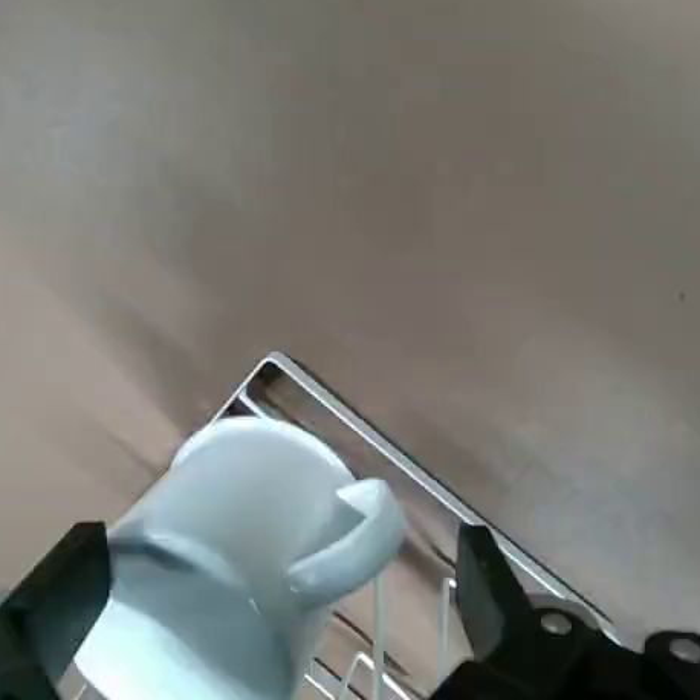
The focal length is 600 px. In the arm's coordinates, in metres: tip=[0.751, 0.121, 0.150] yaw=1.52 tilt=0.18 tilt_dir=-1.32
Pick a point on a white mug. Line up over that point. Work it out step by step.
White mug: at (231, 541)
Going straight down, the gripper lands at: (286, 533)
Error right in the picture ≈ -0.010 m
Error up in the picture ≈ 0.002 m
Picture right, in the arm's axes = (cos(yaw), sin(yaw)) = (cos(1.52), sin(1.52)) = (0.051, 0.999)
Picture up, in the arm's axes = (-sin(yaw), cos(yaw)) = (-0.999, 0.051)
Move = error right * picture right + error up * picture up = -0.010 * (0.051, 0.999) + 0.002 * (-0.999, 0.051) = (-0.003, -0.010) m
New position = tip + move = (0.751, 0.121) + (-0.003, -0.010) = (0.748, 0.111) m
Length of the move = sqrt((-0.003)^2 + (-0.010)^2) = 0.010 m
Lined up before moving (within 0.02 m)? 0.010 < 0.02, so yes
